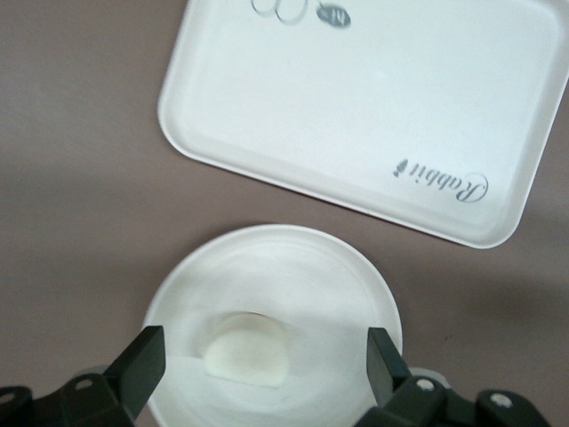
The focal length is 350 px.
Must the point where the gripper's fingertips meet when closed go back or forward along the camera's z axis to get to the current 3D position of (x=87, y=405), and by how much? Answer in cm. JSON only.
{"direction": "back", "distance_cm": 7.1}

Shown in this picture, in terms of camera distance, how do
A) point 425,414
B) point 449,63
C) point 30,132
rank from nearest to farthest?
point 425,414 → point 30,132 → point 449,63

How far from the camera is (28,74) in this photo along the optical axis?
0.242 m

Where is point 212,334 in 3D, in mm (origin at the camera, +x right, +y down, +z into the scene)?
(-58, 91, 266)

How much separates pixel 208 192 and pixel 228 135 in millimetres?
46

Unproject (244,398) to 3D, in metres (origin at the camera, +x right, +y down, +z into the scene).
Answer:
(-0.035, 0.146, 0.277)

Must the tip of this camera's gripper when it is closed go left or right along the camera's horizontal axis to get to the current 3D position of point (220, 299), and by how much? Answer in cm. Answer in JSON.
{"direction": "left", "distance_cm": 4.2}

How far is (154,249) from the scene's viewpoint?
0.264 m

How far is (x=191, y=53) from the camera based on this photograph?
0.252m

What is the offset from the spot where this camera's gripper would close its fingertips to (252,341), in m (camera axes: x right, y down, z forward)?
(-0.015, 0.029, 0.089)

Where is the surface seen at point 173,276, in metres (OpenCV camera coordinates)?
(-0.084, 0.043, 0.253)

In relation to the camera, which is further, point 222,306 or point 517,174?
point 517,174

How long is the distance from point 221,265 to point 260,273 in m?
0.030

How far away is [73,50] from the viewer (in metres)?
0.245

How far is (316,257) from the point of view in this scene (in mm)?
268

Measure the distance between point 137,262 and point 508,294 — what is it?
31.8 centimetres

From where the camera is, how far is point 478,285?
11.90 inches

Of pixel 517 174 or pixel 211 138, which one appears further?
pixel 517 174

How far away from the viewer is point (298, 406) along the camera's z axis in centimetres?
28.2

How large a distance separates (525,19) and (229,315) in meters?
0.344

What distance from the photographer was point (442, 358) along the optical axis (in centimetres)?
30.3

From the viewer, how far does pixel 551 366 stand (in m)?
0.319

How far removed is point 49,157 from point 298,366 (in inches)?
9.76

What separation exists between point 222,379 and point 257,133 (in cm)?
18.7

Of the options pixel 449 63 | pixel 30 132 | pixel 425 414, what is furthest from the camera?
pixel 449 63

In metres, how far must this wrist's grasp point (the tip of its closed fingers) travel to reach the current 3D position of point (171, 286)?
0.118

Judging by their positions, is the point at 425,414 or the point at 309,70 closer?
the point at 425,414
